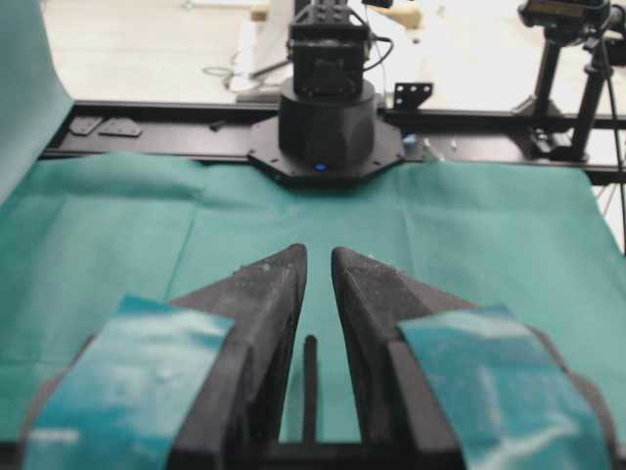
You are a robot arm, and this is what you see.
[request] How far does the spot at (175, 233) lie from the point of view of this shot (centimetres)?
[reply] 70.6 cm.
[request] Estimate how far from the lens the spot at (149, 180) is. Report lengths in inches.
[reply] 31.2 in.
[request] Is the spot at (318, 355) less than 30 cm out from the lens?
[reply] No.
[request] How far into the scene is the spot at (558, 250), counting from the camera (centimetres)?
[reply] 69.2 cm.
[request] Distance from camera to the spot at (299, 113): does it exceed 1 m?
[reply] No.
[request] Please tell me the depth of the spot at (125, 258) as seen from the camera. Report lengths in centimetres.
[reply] 66.2 cm.
